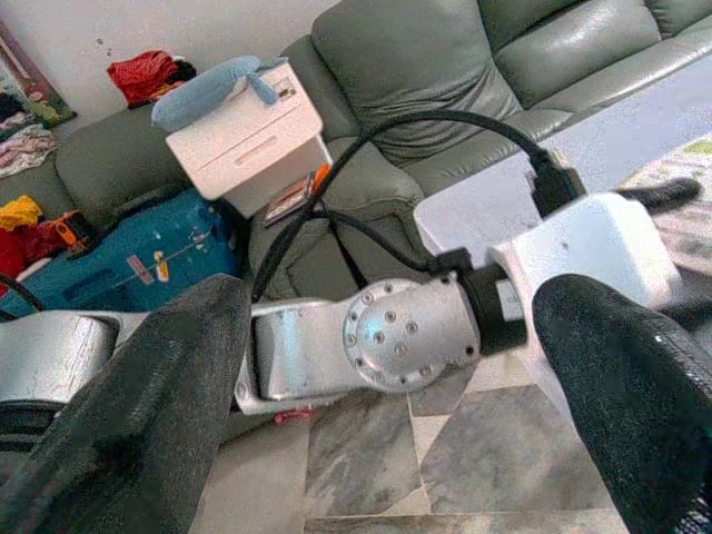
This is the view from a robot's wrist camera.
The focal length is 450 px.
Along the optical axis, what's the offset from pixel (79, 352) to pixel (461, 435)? around 73.2 cm
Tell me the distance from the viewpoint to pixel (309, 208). around 28.0 cm
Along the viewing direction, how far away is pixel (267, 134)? around 108.4 cm
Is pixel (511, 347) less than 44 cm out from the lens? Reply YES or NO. YES
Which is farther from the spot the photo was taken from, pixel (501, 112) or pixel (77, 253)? pixel (501, 112)
